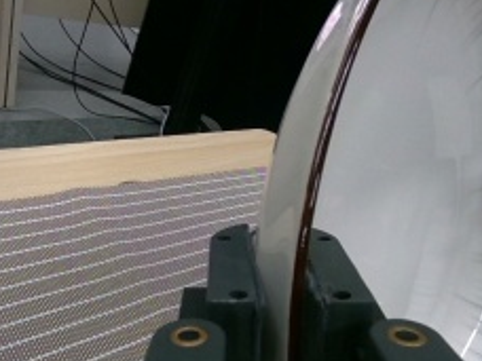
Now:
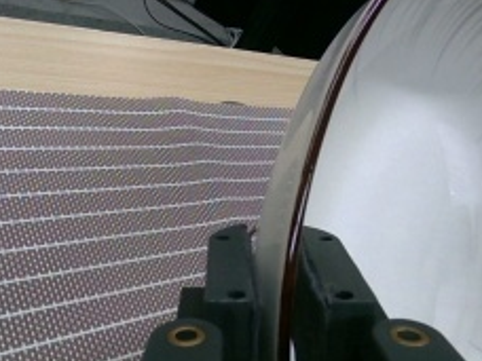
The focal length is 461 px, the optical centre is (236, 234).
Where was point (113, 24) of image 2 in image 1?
[51, 122]
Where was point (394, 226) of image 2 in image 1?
hidden
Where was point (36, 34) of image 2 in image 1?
out of view
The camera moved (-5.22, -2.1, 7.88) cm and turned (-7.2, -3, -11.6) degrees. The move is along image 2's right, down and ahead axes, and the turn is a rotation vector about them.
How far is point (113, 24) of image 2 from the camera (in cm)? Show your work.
In image 1: (51, 122)
Lens distortion: small
Without the rotation = (51, 122) rotated by (7.2, 3, 11.6) degrees = (104, 27)
Shift in x = 104 - 113 = -9 px, too small to triangulate
Estimated depth ≈ 149.6 cm
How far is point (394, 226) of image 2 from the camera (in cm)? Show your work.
In image 1: hidden, so can't triangulate
Estimated depth ≈ 17.4 cm
